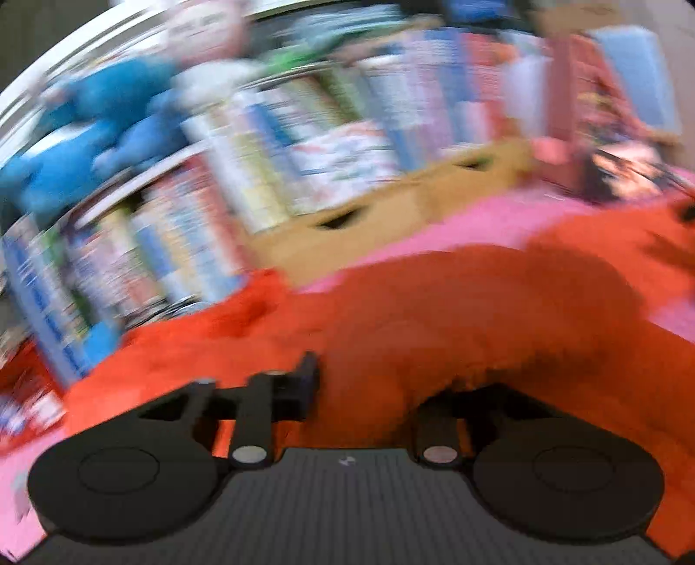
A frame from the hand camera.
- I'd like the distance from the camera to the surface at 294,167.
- 44.6 cm
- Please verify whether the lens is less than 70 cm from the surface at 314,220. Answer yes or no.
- yes
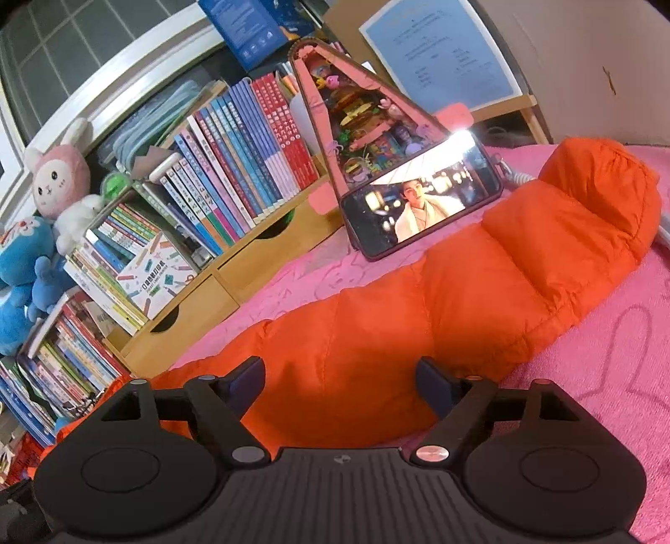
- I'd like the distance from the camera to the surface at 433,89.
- 34.0 cm
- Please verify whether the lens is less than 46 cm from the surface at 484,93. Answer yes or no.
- yes
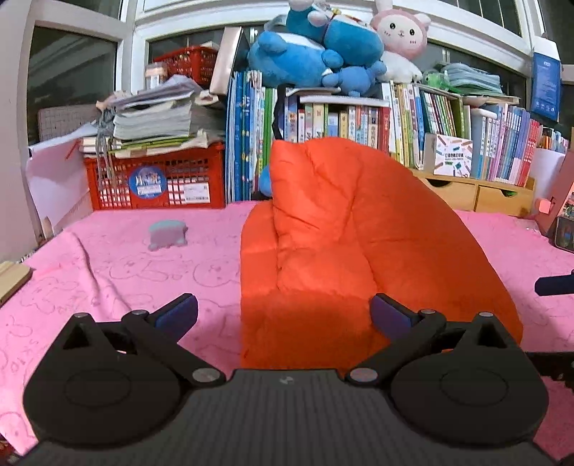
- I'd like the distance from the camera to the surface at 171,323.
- 10.1 cm
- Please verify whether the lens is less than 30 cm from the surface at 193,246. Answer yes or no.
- no
